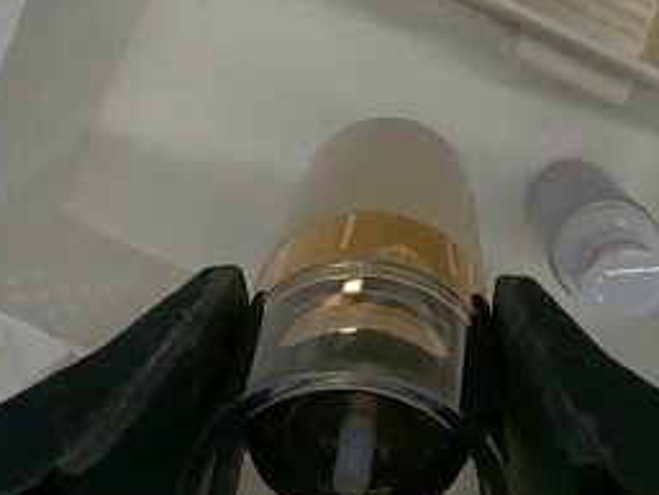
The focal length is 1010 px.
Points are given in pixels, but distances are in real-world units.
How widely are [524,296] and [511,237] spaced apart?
212 millimetres

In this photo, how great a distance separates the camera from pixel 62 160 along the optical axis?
0.33 meters

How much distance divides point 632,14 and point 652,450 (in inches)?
8.94

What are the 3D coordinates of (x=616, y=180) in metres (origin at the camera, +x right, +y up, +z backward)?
(0.096, 0.022, -0.329)

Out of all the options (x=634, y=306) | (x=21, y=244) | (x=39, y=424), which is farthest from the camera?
(x=21, y=244)

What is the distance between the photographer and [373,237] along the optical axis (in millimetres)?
134

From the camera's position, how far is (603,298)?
0.759ft

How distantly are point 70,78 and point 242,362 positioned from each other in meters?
0.20

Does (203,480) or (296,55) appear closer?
(203,480)

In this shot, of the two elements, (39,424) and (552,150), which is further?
(552,150)

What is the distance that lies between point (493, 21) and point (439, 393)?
0.464 ft

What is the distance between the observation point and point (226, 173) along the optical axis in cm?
34.1

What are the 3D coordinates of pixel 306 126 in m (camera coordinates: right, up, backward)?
(-0.007, 0.041, -0.336)

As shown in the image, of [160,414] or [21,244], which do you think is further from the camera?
[21,244]

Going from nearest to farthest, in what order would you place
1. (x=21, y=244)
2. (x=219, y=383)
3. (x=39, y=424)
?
(x=39, y=424) → (x=219, y=383) → (x=21, y=244)

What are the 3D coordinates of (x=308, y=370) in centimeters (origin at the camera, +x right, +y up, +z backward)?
(-0.2, -1.3, -10.9)

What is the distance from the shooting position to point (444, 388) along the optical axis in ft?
0.36

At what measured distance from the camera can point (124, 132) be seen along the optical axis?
0.34 metres

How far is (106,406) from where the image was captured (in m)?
0.10

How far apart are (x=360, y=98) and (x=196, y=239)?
74mm

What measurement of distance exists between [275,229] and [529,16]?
166 millimetres

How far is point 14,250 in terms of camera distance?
29.5 centimetres

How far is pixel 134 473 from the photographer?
8.5 cm
